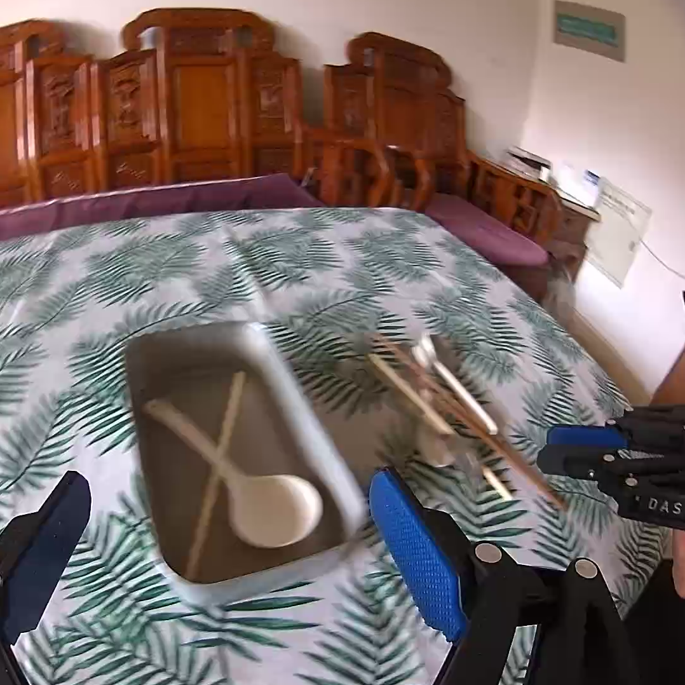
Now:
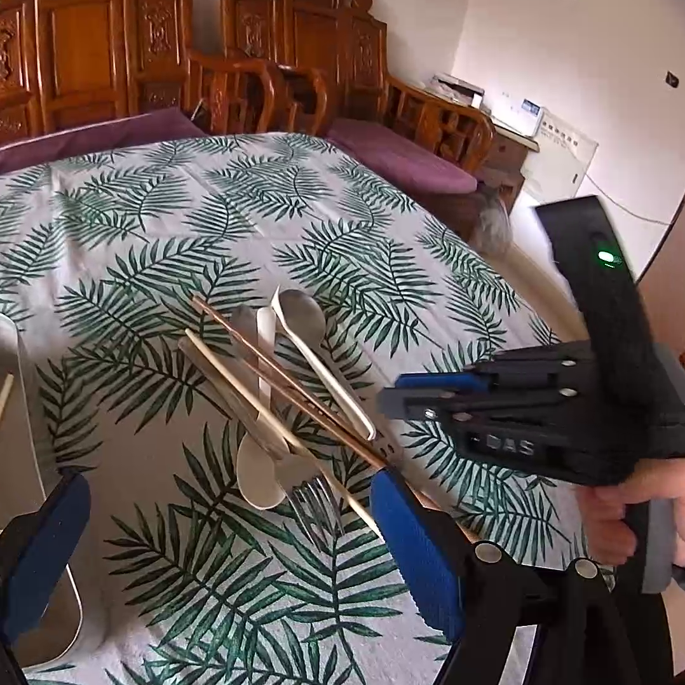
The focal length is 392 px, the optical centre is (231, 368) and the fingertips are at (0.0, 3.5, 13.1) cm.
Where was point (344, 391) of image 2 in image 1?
[476, 406]
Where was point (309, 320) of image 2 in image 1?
[448, 357]
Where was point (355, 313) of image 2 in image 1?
[472, 355]
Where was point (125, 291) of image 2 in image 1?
[313, 324]
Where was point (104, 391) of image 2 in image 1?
[317, 391]
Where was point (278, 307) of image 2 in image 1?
[429, 346]
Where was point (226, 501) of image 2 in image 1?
[411, 466]
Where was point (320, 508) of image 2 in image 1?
[467, 475]
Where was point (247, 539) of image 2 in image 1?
[426, 491]
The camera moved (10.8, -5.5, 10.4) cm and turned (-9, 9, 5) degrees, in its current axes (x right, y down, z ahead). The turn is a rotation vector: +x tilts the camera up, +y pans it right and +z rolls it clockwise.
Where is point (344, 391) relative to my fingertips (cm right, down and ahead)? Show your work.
Same point in image 1: (476, 406)
Lens distortion: large, but it has little effect on this depth
With the camera's turn undone = (476, 406) rotated by (9, -9, -5) degrees = (397, 326)
Disparity in y = 326 − 391 = -65 px
Pixels from centre = 326 − 368 = -42 px
Depth = (focal length × move down − pixels from centre × move ahead) / disparity = (392 × (-5.5) − (-42) × 10.4) / (-65) = (-2156 − (-436.8)) / (-65) = -1719.2 / (-65) = 26.4 cm
Right of the camera ≈ 7.9 cm
Down from the camera ≈ 1.6 cm
From the fingertips = (right, down, depth) − fingertips = (7.9, 1.6, 26.4) − (0.0, 3.5, 13.1) = (7.9, -1.9, 13.3) cm
Between the fingers? no
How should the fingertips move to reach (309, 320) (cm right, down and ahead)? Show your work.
Same point in image 1: (448, 357)
Lens distortion: too large to triangulate
Depth ≈ 30.5 cm
Right of the camera = (x − centre x) × depth / focal length = (309 − 231) × 30.5 / 392 = 6.1 cm
Down from the camera = (y − centre y) × depth / focal length = (320 − 368) × 30.5 / 392 = -3.7 cm
From the fingertips = (right, down, depth) − fingertips = (6.1, -3.7, 30.5) − (0.0, 3.5, 13.1) = (6.1, -7.2, 17.4) cm
Between the fingers? no
